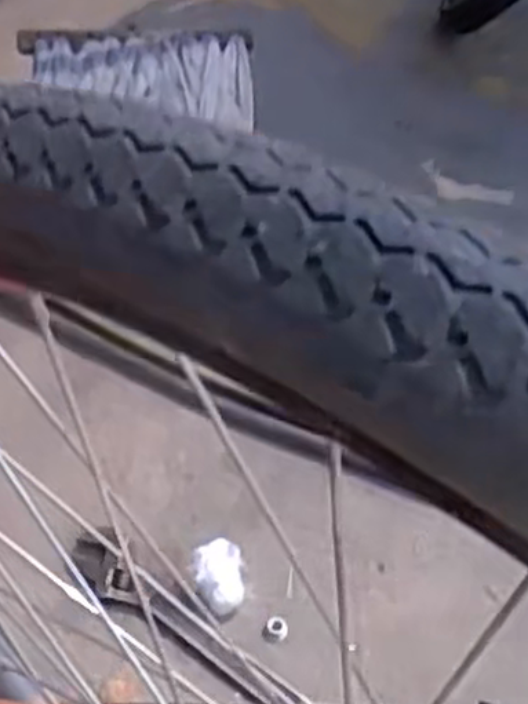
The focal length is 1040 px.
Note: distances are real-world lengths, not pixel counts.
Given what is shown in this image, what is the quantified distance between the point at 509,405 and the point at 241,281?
3.8 cm

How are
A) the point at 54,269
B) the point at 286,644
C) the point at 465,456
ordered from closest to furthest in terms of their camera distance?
the point at 465,456 → the point at 54,269 → the point at 286,644

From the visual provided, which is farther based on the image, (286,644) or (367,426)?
(286,644)

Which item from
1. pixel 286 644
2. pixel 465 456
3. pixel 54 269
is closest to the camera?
pixel 465 456

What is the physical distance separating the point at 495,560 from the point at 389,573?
8.8 centimetres

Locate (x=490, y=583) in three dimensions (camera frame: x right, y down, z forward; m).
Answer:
(0.186, 0.192, 0.861)

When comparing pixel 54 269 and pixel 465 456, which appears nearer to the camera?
pixel 465 456

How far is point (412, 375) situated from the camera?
126 mm

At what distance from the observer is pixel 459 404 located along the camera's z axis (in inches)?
4.83

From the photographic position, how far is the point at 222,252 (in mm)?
140

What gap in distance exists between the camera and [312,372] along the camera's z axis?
0.446 ft

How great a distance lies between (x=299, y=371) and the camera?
0.138m

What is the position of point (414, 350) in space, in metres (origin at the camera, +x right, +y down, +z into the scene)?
(0.018, 0.000, 0.125)

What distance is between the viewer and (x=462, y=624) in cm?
85.9

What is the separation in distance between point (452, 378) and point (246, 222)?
35 millimetres

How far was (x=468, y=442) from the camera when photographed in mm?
124

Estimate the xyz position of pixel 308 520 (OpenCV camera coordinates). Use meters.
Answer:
(0.038, 0.144, 0.884)

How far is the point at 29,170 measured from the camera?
0.540 feet

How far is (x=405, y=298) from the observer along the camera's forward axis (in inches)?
4.99

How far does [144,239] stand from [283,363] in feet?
0.091

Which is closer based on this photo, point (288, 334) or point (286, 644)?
point (288, 334)

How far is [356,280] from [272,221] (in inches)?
0.61
